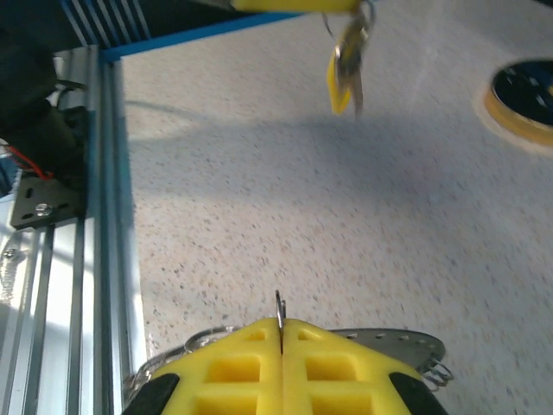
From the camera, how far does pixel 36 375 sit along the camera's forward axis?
24.8cm

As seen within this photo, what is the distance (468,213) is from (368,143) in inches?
5.06

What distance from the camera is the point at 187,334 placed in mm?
258

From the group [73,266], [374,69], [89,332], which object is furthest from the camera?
[374,69]

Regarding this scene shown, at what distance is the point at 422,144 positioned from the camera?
373mm

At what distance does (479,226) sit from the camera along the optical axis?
0.299 m

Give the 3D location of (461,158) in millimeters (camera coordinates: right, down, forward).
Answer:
(194, -55, 355)

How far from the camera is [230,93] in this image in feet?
1.532

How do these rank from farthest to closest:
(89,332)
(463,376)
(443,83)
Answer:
1. (443,83)
2. (89,332)
3. (463,376)

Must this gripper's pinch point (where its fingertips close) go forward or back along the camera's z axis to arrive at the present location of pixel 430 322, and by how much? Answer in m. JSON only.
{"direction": "forward", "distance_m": 0.158}

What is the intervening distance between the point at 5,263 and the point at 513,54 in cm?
67.1

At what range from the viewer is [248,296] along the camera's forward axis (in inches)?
10.82

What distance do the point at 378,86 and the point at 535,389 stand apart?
36.9 cm

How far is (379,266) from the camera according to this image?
11.13 inches

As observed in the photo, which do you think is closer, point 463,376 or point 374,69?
point 463,376

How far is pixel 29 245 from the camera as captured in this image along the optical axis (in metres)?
0.322

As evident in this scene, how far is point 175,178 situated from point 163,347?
18.1cm

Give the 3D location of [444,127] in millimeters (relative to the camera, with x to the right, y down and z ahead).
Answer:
(193, -96, 388)

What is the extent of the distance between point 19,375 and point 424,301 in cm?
31.0

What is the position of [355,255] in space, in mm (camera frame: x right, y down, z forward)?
(67, 38, 291)

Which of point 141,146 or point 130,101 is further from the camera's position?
point 130,101

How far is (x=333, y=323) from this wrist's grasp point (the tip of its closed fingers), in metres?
0.175

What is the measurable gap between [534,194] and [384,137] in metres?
0.155

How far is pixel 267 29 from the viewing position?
1.924 ft

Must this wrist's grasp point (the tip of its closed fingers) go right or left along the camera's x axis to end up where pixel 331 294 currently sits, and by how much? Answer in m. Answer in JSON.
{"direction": "right", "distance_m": 0.041}

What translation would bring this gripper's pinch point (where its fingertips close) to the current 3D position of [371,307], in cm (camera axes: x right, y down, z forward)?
(7.1, 4.0, 16.8)

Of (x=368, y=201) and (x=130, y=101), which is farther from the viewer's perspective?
(x=130, y=101)
